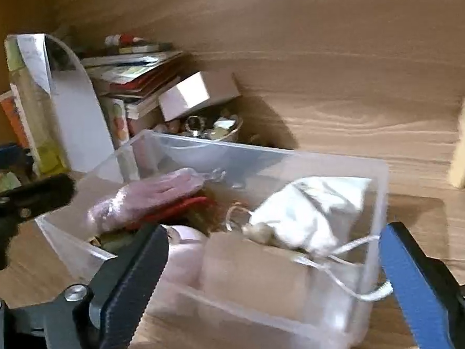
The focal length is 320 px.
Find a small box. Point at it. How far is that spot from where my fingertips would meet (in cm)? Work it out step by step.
Where the fingertips would meet: at (274, 232), depth: about 12.9 cm
Small box: at (202, 89), depth: about 34.7 cm
Forward = object depth - fingertip depth = 34.7 - 12.9 = 21.8 cm
Right of the fingertips: about -7.7 cm
Down from the fingertips: about -9.6 cm
Distance = sqrt(forward^2 + right^2 + down^2) = sqrt(21.8^2 + (-7.7)^2 + (-9.6)^2) = 25.0 cm
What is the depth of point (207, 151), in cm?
31.7
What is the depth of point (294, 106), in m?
0.402
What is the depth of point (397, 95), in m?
0.350
